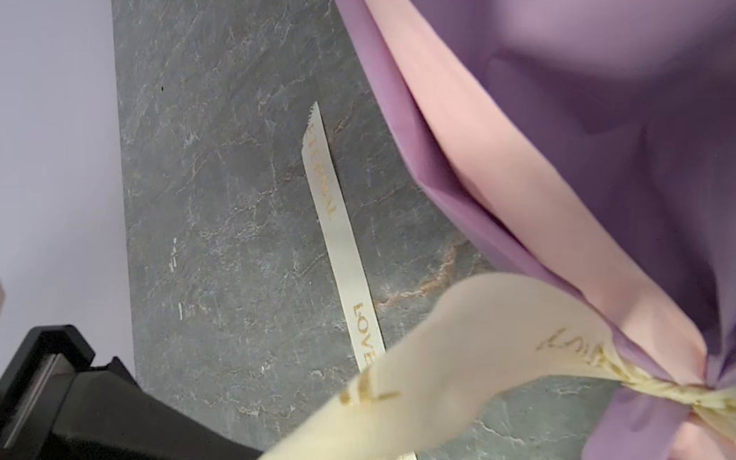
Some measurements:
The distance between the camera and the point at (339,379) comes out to 29.5 cm.
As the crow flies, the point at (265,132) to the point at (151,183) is 24.0 cm.
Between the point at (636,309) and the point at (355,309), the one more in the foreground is the point at (636,309).
